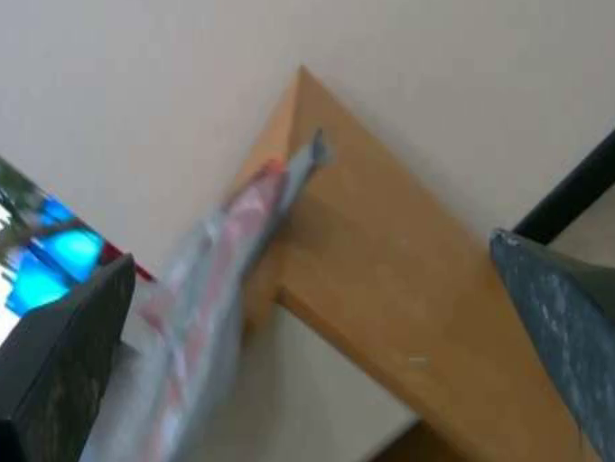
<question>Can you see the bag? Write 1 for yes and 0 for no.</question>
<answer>1</answer>
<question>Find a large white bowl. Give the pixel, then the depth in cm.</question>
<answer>no large white bowl visible</answer>
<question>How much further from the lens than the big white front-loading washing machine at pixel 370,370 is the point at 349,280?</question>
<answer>not in view</answer>
